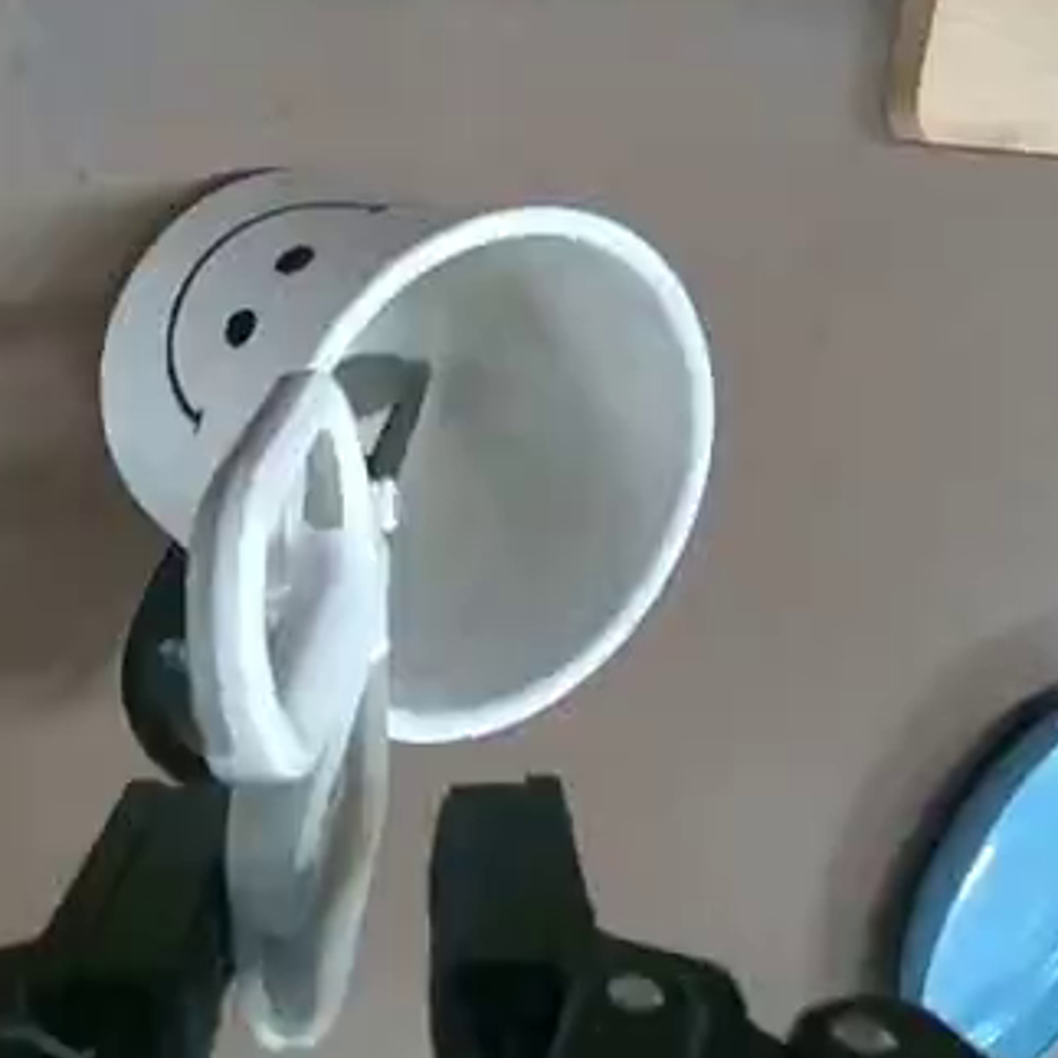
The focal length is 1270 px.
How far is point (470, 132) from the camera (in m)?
0.295
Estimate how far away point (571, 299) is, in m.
0.246
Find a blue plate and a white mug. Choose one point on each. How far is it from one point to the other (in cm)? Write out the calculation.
Blue plate: pixel (1049, 872), depth ≈ 58.0 cm
White mug: pixel (555, 470), depth ≈ 26.7 cm
Difference in the image plane ≈ 32.3 cm
Depth difference = 58.0 - 26.7 = 31.3 cm
Distance = √(difference in the image plane² + depth difference²) = √(32.3² + 31.3²) = 45.0 cm
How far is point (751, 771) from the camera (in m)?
0.435
